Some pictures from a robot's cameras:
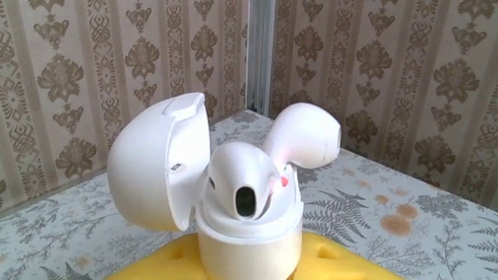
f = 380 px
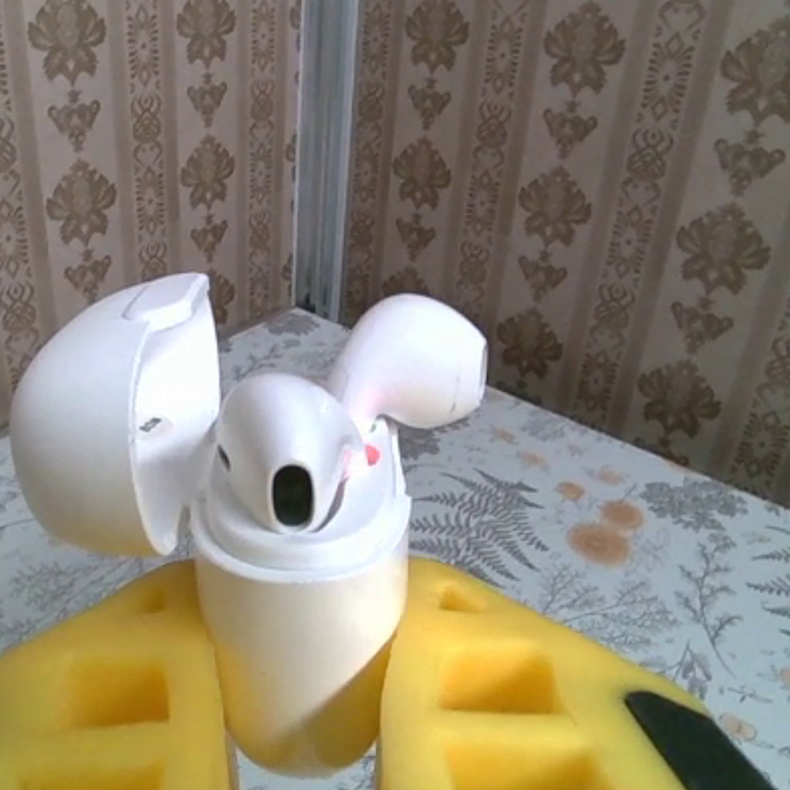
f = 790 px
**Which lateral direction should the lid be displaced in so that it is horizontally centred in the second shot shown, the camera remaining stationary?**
right

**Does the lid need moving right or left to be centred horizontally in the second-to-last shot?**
right

